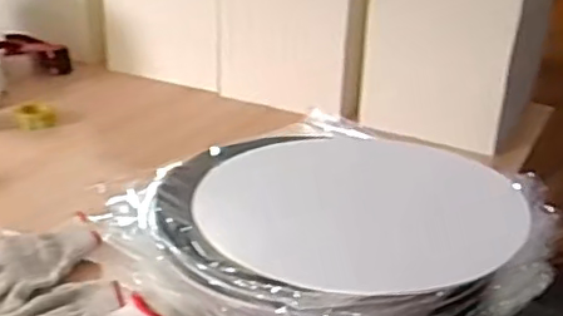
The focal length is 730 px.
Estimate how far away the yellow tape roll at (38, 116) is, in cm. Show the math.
Edges: (14, 116), (57, 116)
Physical size: about 7.4 cm
Apparent size = 57 - 14 = 43 px
Distance = focal length * physical size / apparent size = 730 * 7.4 / 43 = 125.6 cm
